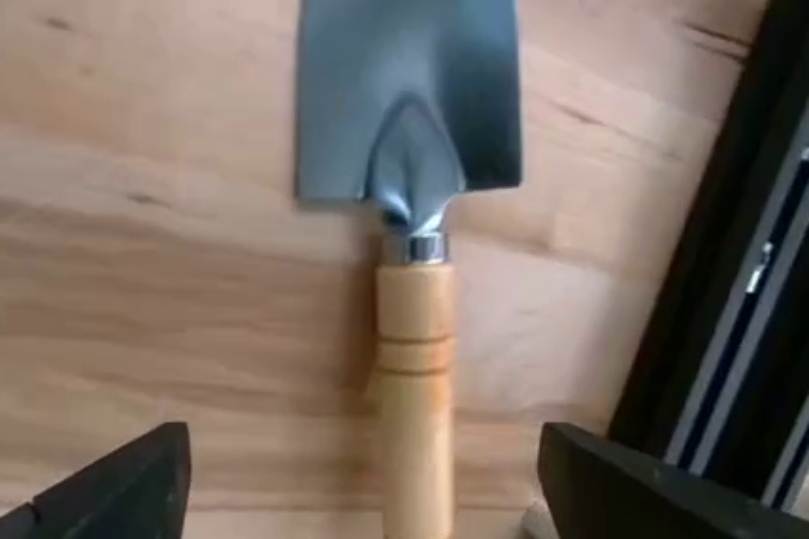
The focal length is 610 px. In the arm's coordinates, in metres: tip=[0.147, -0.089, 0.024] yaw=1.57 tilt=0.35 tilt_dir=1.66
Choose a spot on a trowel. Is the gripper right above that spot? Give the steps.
Trowel: at (412, 283)
Spot straight below the gripper: (308, 368)
Gap right in the picture ~ 0.018 m
Gap up in the picture ~ 0.022 m
Picture right, in the arm's axes = (cos(yaw), sin(yaw)) = (cos(1.57), sin(1.57)) = (0.001, 1.000)
Picture up, in the arm's axes = (-sin(yaw), cos(yaw)) = (-1.000, 0.001)
Move = gap right * picture right + gap up * picture up = 0.018 * (0.001, 1.000) + 0.022 * (-1.000, 0.001) = (-0.022, 0.018) m
Target = tip + move = (0.147, -0.089) + (-0.022, 0.018) = (0.125, -0.071) m
Length of the move = sqrt((-0.022)**2 + 0.018**2) = 0.028 m
Lined up (within 0.02 m)? 0.028 >= 0.02, so no
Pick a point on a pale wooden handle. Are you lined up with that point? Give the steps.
Pale wooden handle: at (415, 443)
Spot straight below the gripper: (308, 368)
Gap right in the picture ~ 0.019 m
Gap up in the picture ~ -0.014 m
Picture right, in the arm's axes = (cos(yaw), sin(yaw)) = (cos(1.57), sin(1.57)) = (0.001, 1.000)
Picture up, in the arm's axes = (-sin(yaw), cos(yaw)) = (-1.000, 0.001)
Move = gap right * picture right + gap up * picture up = 0.019 * (0.001, 1.000) + (-0.014) * (-1.000, 0.001) = (0.014, 0.019) m
Target = tip + move = (0.147, -0.089) + (0.014, 0.019) = (0.161, -0.070) m
Length of the move = sqrt(0.014**2 + 0.019**2) = 0.024 m
Lined up (within 0.02 m)? 0.024 >= 0.02, so no
